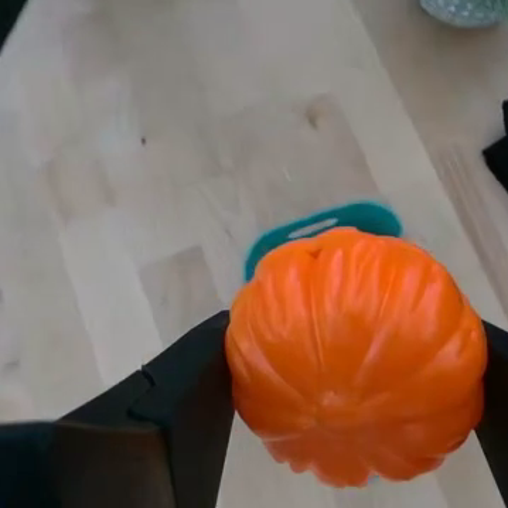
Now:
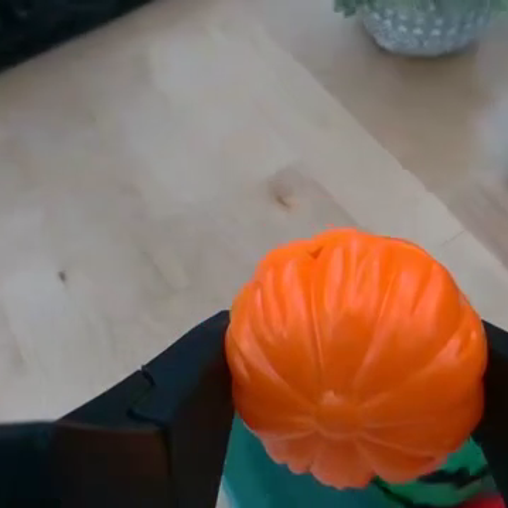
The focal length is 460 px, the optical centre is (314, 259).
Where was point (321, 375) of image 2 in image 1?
moved
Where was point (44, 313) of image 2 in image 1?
[129, 166]
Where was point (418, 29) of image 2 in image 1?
[452, 6]
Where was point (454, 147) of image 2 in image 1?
[451, 112]
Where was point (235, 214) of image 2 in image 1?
[276, 124]
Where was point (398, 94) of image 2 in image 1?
[423, 53]
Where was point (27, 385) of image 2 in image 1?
[115, 214]
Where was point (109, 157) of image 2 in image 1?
[185, 50]
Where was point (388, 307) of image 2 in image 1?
moved
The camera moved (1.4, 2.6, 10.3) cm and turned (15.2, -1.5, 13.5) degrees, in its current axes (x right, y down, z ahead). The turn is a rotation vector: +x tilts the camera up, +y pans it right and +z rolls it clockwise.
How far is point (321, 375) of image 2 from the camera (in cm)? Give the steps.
In image 1: it moved, so can't triangulate
Depth by eye ≈ 7.3 cm
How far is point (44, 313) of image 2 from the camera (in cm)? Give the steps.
In image 1: (129, 166)
Lens distortion: small
Without the rotation = (129, 166) rotated by (-15.2, 1.5, -13.5) degrees = (142, 332)
Shift in x = 142 - 44 = 98 px
Pixels from centre = 142 - 314 = -172 px
Depth = (focal length * move right - pixels from centre * move ahead) / shift = (460 * 1.4 - (-172) * 10.3) / 98 = (644 - (-1771.6)) / 98 = 2415.6 / 98 = 24.6 cm
